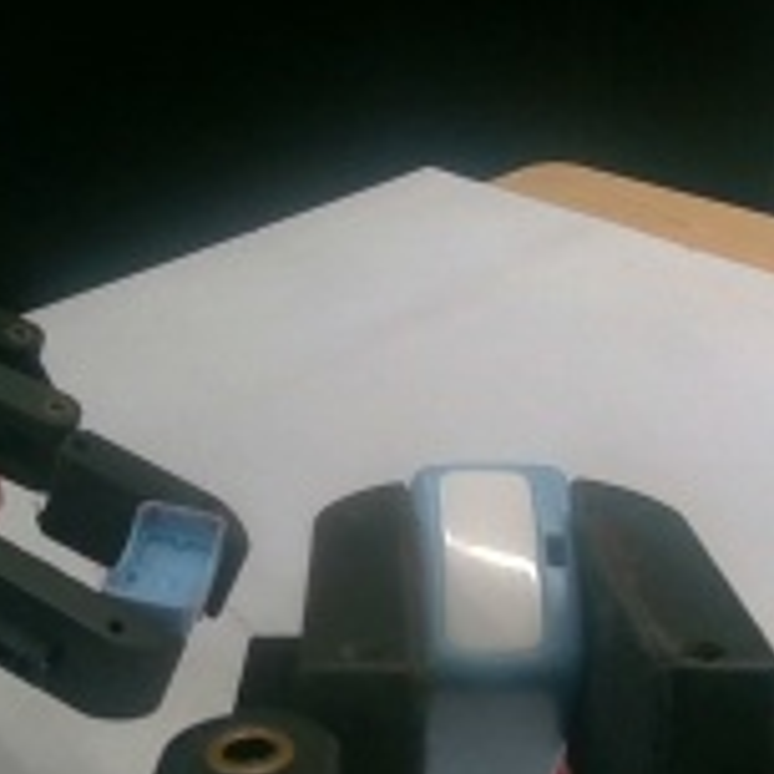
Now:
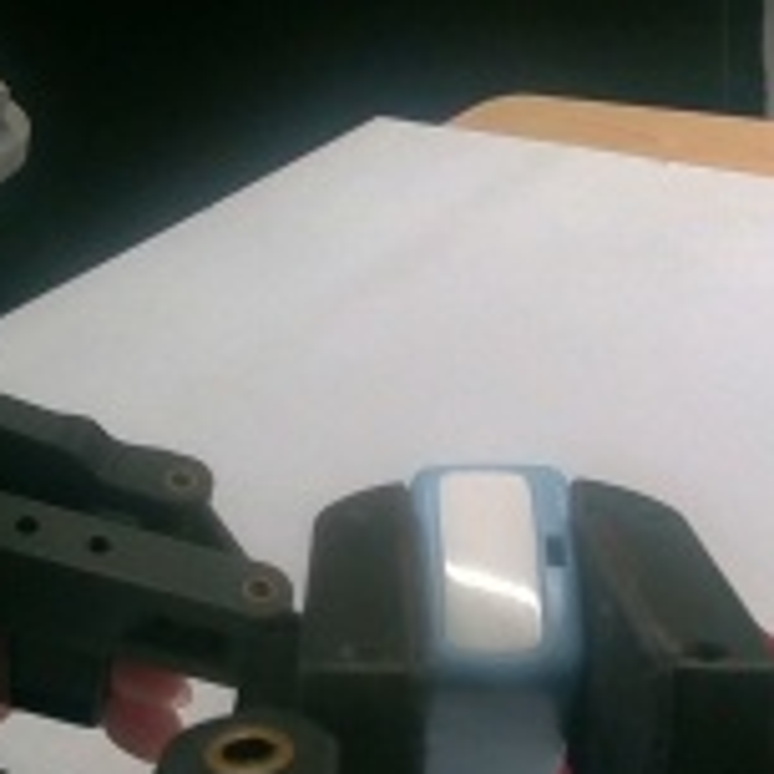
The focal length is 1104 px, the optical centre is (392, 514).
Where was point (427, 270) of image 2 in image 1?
[452, 320]
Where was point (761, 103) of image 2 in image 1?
out of view
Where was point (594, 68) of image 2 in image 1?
[648, 143]
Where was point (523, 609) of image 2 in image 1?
moved
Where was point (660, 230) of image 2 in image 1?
[675, 313]
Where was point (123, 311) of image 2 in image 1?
[161, 318]
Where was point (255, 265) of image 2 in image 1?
[291, 292]
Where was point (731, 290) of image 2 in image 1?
[731, 380]
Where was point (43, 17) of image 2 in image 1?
[125, 28]
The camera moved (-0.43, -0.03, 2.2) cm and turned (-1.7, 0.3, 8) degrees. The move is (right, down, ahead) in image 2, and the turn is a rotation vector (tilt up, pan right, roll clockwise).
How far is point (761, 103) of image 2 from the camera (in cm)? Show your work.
Match in image 1: out of view, so can't triangulate
Depth by eye ~ 168.0 cm
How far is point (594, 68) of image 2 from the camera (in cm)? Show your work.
Match in image 1: (648, 143)
Lens distortion: small
With the camera's turn undone = (648, 143) rotated by (1.7, -0.3, -8) degrees = (588, 75)
Shift in y = 75 - 68 = 7 px, too small to triangulate
Depth by eye ~ 122.4 cm
